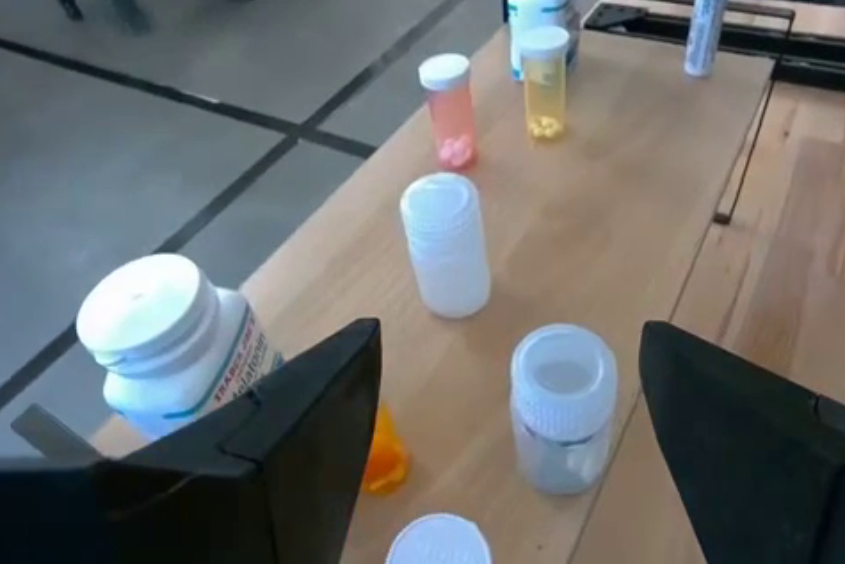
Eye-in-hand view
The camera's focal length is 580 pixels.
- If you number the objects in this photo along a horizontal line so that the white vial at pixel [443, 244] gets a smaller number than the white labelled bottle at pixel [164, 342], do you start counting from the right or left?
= right
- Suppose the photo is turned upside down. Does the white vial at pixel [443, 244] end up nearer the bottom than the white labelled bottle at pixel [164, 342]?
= yes
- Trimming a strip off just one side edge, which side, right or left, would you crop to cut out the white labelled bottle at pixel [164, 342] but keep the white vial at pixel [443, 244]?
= left
